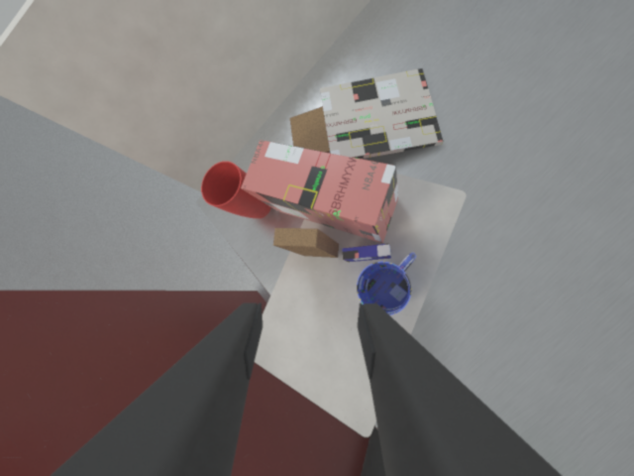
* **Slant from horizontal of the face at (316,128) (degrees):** 0°
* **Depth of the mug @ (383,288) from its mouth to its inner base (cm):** 9 centimeters
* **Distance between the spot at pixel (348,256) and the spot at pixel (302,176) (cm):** 15 centimeters
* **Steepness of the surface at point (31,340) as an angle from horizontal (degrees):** 90°
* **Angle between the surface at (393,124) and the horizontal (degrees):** 13°
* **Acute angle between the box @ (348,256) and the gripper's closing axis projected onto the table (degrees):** 3°
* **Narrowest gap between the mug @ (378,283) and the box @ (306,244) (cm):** 7 centimeters
